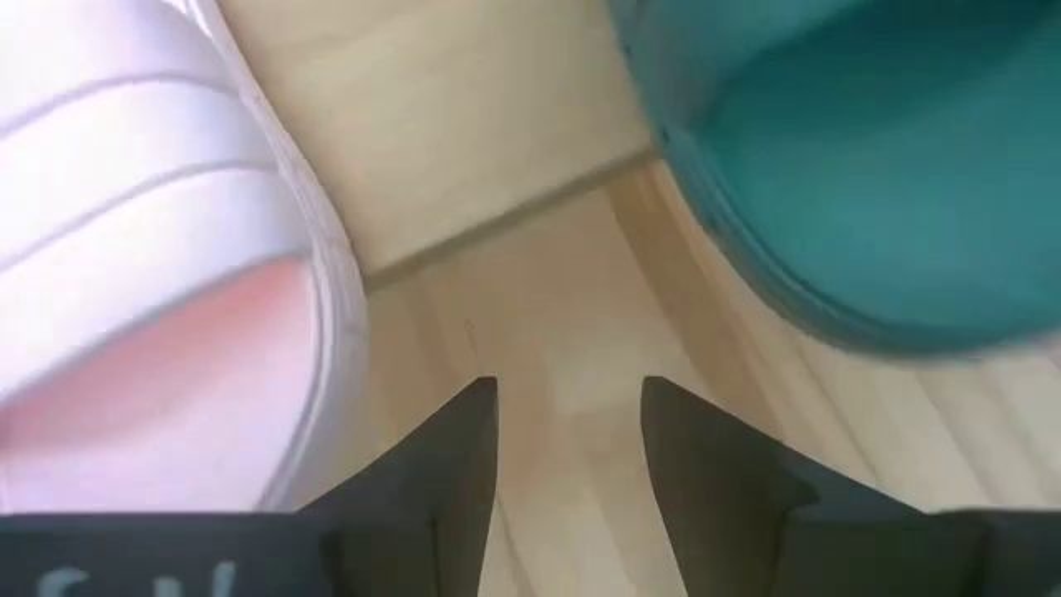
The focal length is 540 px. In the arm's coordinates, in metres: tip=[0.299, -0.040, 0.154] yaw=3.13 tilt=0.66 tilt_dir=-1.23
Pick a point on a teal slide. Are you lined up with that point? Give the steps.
Teal slide: pixel (856, 115)
Spot straight below the gripper: (632, 425)
Offset right in the image ≈ 0.056 m
Offset up in the image ≈ 0.052 m
Image right, in the arm's axes = (cos(yaw), sin(yaw)) = (cos(3.13), sin(3.13)) = (-1.000, 0.012)
Image up, in the arm's axes = (-sin(yaw), cos(yaw)) = (-0.012, -1.000)
Move = offset right × image right + offset up × image up = 0.056 × (-1.000, 0.012) + 0.052 × (-0.012, -1.000) = (-0.057, -0.051) m
New position = tip + move = (0.299, -0.040) + (-0.057, -0.051) = (0.242, -0.091) m
Distance to move = √((-0.057)² + (-0.051)²) = 0.076 m
Lined up (within 0.02 m)? 0.076 ≥ 0.02, so no
